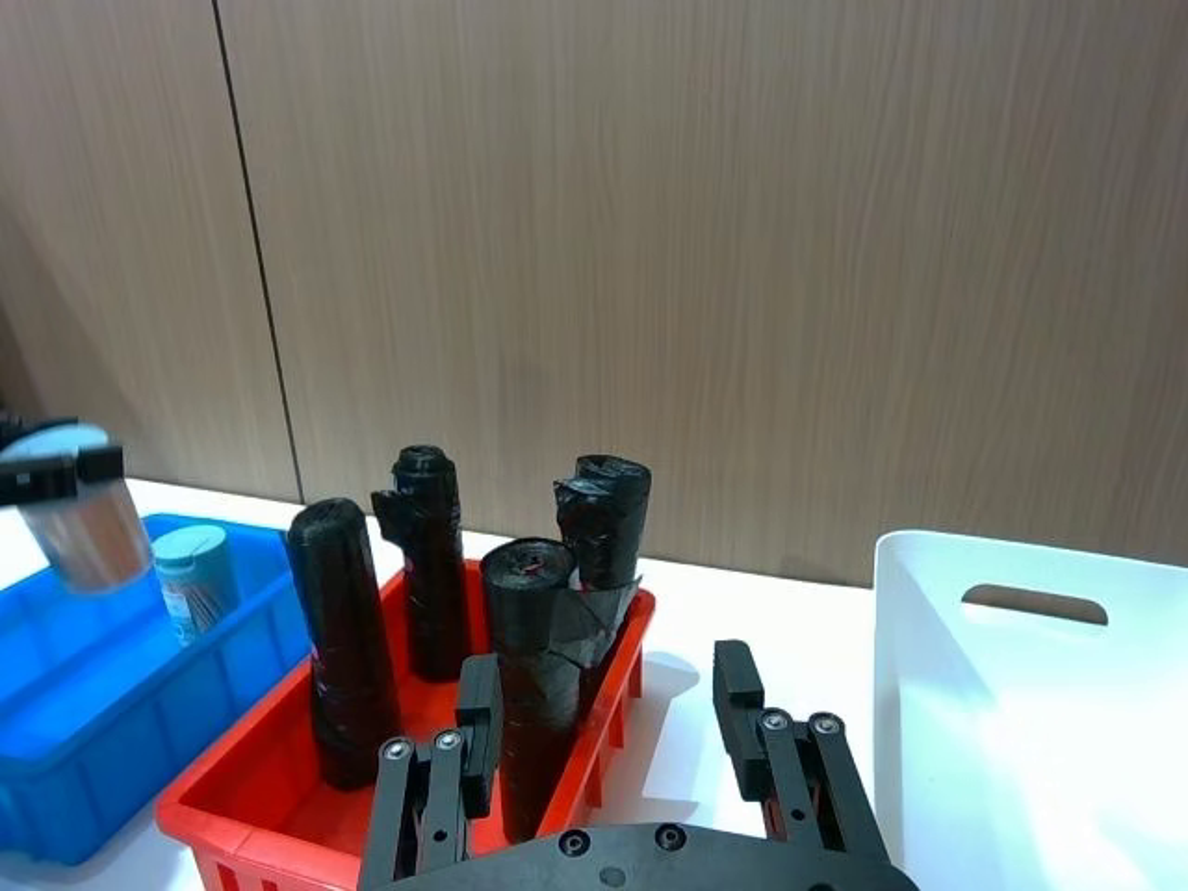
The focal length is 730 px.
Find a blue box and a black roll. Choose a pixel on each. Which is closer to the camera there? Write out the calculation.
Blue box: at (108, 678), depth ≈ 50.0 cm
Black roll: at (353, 704), depth ≈ 38.7 cm
Depths: 38.7 < 50.0
Answer: black roll
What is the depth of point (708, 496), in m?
0.613
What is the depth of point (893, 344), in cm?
52.3
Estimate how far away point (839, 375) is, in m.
0.543
